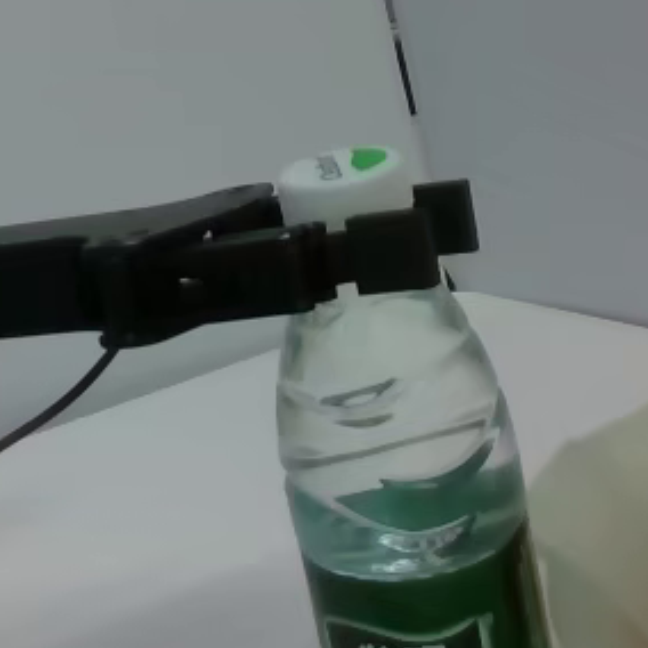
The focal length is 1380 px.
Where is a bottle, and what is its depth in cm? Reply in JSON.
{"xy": [400, 457], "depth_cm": 34.9}
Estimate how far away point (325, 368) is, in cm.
35.4
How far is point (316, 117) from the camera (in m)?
0.884
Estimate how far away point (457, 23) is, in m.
0.832
